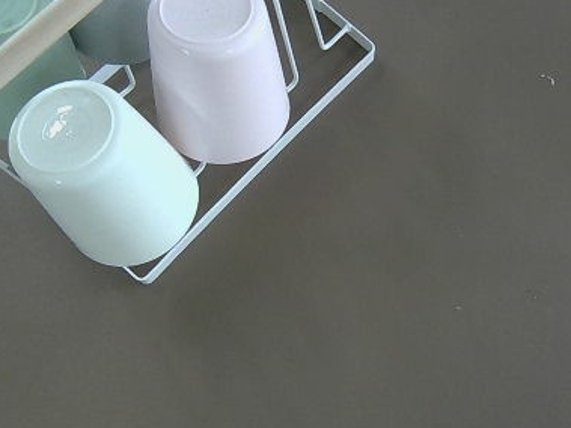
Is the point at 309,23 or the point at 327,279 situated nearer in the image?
the point at 327,279

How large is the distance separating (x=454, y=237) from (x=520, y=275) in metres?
0.050

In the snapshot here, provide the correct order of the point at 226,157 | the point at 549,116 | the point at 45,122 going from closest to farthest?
the point at 45,122 < the point at 226,157 < the point at 549,116

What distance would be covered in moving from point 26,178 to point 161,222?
6.9cm

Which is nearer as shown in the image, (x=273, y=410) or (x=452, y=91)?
(x=273, y=410)

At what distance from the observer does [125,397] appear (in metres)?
0.449

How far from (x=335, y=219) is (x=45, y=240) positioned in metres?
0.191

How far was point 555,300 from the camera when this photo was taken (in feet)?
1.457

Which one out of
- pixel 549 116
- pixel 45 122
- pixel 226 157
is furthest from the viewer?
pixel 549 116

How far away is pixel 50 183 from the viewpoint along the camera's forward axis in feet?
1.043

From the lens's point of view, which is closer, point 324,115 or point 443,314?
point 443,314

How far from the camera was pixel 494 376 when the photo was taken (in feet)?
1.426

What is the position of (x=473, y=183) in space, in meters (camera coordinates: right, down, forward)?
(0.128, -0.021, 0.469)

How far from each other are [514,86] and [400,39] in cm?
8.9

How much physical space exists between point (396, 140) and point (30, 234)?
0.827ft

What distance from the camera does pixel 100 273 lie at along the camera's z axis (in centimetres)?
47.1

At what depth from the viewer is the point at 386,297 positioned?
0.453 metres

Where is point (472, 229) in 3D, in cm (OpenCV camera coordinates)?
(12.5, 1.1, 46.0)

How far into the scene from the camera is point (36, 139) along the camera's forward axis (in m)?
0.323

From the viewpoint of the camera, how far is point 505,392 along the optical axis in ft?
1.416

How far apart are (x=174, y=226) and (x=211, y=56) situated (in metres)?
0.093

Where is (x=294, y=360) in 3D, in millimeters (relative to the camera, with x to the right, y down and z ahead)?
(6, 93, 447)

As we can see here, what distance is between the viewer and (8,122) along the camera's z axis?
1.277ft
